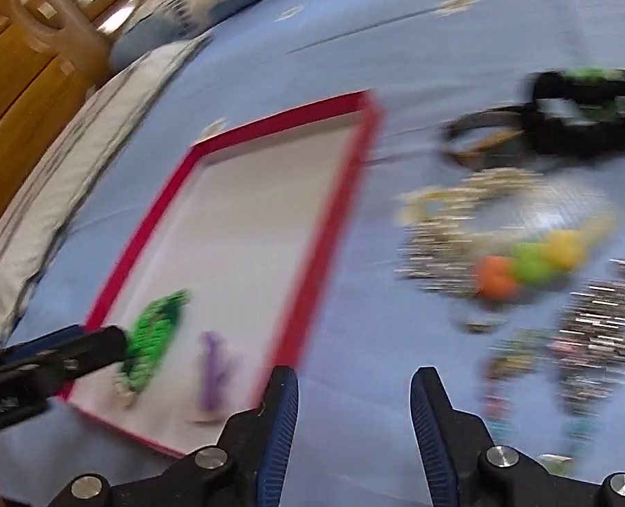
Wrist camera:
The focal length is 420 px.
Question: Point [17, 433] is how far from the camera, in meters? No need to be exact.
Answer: 0.34

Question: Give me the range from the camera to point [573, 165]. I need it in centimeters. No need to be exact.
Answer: 21

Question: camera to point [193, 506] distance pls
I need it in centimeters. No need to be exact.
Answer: 6

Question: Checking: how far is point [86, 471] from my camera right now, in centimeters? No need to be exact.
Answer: 25

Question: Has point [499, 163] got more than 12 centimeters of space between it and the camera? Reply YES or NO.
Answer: YES

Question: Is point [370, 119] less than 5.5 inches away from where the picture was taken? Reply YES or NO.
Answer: NO

